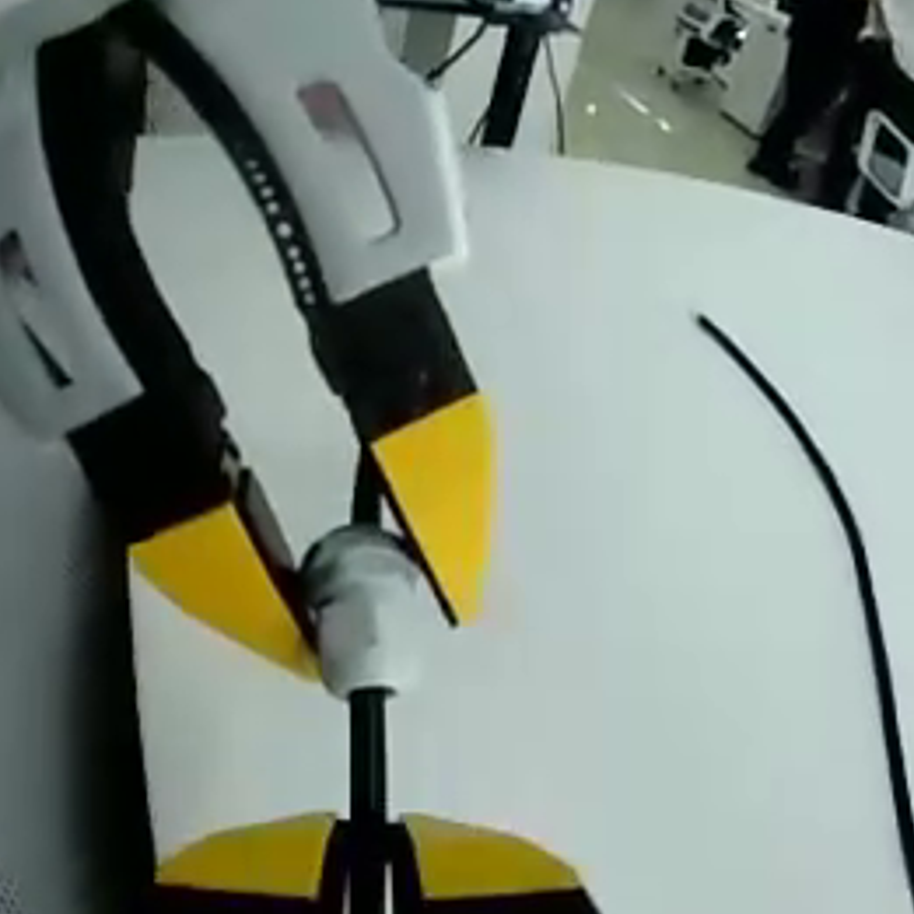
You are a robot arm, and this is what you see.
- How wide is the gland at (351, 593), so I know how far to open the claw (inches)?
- Around 0.8 in, I'd say.
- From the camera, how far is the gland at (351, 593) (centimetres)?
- That's 12.7 cm.
